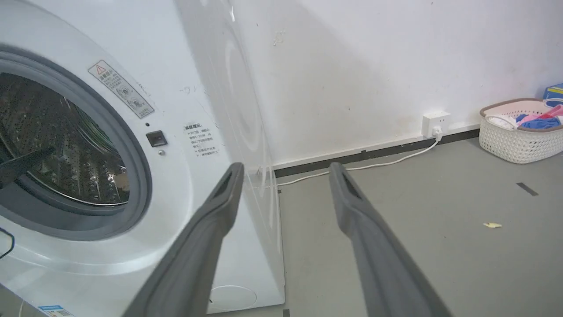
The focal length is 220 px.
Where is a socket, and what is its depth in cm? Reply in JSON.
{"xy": [436, 119], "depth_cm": 85.2}
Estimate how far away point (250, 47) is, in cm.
73.8
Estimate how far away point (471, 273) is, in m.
0.50
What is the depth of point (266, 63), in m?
0.76
